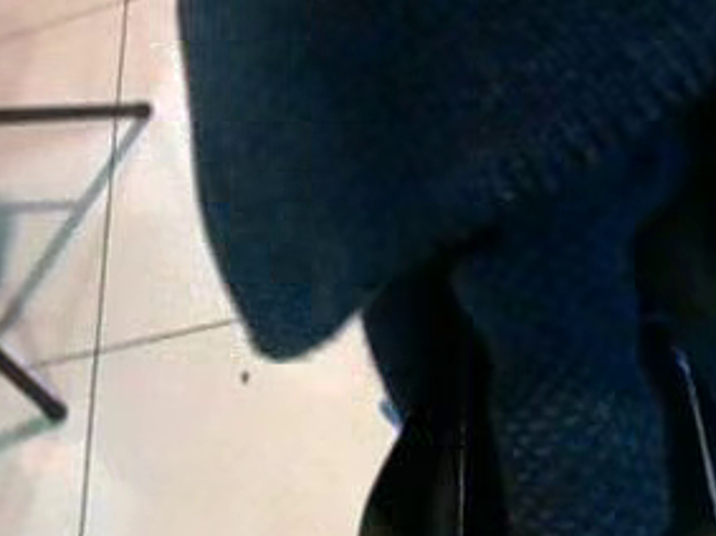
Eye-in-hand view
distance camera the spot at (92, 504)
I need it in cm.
103.5 cm

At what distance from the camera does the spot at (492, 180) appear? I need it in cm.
6.5 cm

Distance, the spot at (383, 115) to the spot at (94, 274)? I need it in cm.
109.4 cm

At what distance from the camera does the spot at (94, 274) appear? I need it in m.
1.127 m

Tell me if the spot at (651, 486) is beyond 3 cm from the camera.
yes

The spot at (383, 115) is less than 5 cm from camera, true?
no

